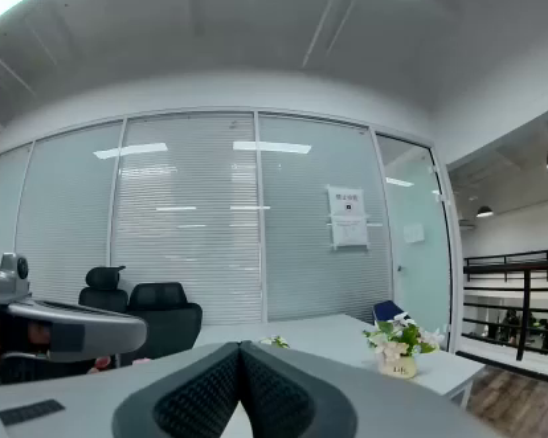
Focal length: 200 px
1. the spot at pixel column 306, row 64 vs the spot at pixel column 350, row 282, which is further away
The spot at pixel column 306, row 64.
2. What's the range from the camera to the spot at pixel column 185, row 146 in m? No need to be exact.
1.5 m.
3. Say whether the spot at pixel column 68, row 220 is located less than 0.82 m from the camera that shot this. Answer yes or no.
No.
